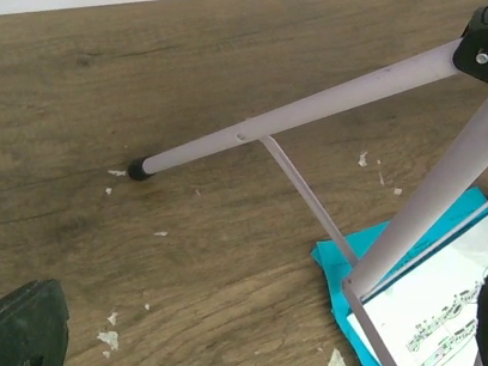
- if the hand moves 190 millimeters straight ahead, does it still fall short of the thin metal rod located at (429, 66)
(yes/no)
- No.
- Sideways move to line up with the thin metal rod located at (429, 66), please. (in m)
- Best guess: 0.067 meters to the right.
